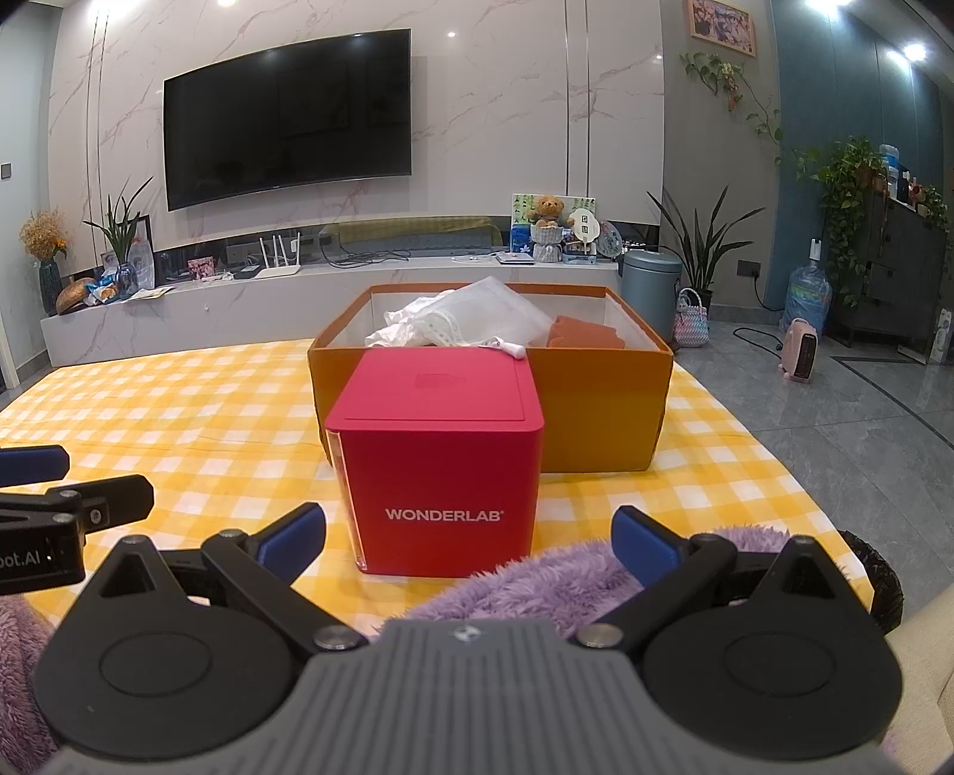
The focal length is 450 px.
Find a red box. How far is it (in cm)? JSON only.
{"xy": [435, 434], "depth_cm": 22.3}
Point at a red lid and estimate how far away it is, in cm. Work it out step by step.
Location: (452, 388)
Opposite edges: (344, 389), (535, 388)
Size in the image = sqrt((535 - 344)^2 + (389 - 388)^2) = 191 px
Real size: about 11.5 cm
Depth = focal length * real size / size in the image = 450 * 11.5 / 191 = 27.1 cm
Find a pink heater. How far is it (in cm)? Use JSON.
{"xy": [799, 346], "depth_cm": 139.6}
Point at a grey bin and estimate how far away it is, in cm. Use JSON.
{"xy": [650, 275], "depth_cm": 156.0}
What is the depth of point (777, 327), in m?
2.07
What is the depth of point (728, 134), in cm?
165.9
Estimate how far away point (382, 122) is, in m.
1.54
